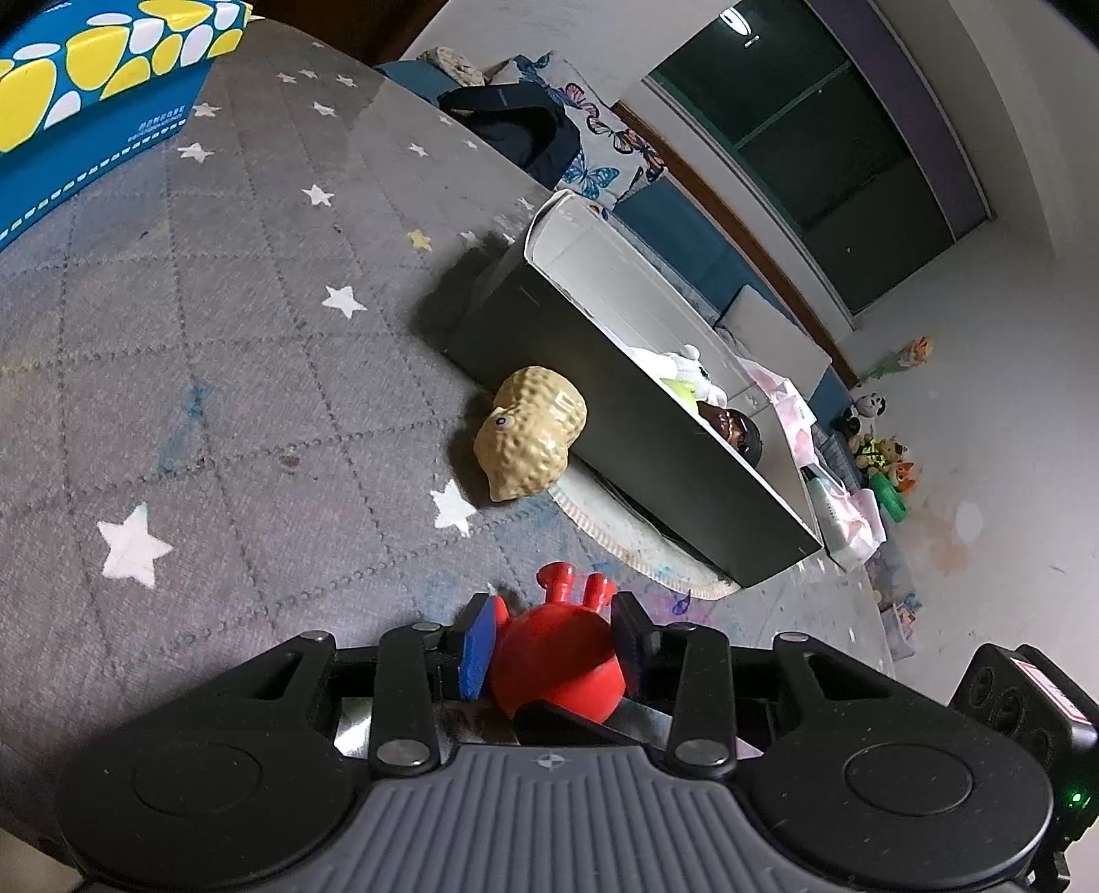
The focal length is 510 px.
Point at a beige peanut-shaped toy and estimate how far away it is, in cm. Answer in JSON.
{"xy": [520, 448], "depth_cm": 21.7}
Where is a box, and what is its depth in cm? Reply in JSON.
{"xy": [543, 308], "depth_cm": 23.5}
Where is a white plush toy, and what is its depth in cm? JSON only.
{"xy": [685, 367], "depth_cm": 38.7}
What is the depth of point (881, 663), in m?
0.586
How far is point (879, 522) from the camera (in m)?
0.622
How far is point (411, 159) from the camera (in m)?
0.368
